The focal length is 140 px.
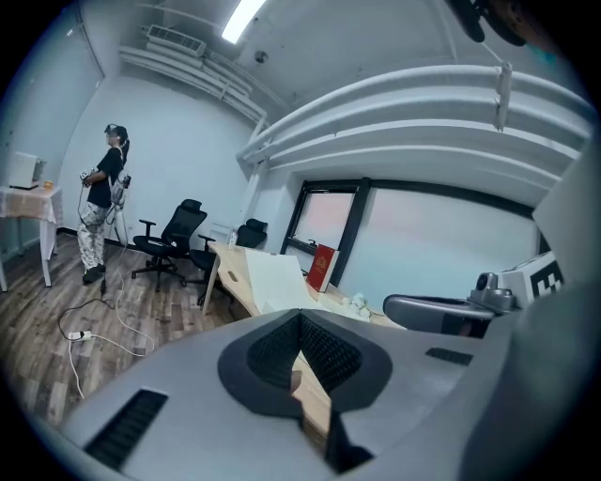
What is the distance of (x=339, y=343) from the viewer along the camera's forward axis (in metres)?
0.067

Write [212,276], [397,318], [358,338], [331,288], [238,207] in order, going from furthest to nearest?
[238,207] > [212,276] > [331,288] > [397,318] > [358,338]

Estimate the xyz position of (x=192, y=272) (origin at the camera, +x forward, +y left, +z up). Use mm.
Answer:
(1775, 1583, -478)

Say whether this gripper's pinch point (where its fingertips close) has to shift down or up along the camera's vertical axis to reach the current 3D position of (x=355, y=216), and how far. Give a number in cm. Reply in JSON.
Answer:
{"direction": "up", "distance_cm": 28.8}

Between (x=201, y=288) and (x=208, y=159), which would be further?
(x=208, y=159)

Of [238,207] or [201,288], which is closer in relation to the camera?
[201,288]

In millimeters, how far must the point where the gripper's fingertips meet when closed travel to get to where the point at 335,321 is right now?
26

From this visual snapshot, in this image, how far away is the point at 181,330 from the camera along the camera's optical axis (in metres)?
0.850

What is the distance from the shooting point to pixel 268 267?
0.623 metres

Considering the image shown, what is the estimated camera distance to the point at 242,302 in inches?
18.65

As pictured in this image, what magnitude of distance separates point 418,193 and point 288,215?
1.534m

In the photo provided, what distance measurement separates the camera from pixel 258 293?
0.501 metres

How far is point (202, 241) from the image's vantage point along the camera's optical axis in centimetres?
216.8

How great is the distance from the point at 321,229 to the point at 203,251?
146.2 cm

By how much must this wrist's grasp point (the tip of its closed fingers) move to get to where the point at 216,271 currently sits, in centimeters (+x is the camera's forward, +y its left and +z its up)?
(100.5, 73.7, -21.2)

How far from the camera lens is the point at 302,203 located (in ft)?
6.471

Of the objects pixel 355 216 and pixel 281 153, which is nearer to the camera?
pixel 355 216

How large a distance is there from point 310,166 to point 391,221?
1073 mm

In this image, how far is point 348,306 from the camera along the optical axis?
0.623 m

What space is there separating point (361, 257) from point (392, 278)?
34.9cm

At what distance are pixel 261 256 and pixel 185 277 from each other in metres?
1.575

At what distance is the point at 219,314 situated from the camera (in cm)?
126.7

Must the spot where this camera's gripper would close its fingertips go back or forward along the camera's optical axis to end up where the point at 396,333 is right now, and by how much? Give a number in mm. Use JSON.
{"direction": "back", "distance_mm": 51}

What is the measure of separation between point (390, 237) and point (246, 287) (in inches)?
47.03

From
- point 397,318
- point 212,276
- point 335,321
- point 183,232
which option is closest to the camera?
point 335,321

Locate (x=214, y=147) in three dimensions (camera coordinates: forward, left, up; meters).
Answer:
(1.869, 1.406, 1.536)

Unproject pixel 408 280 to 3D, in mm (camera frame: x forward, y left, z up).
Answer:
(963, -868, -323)
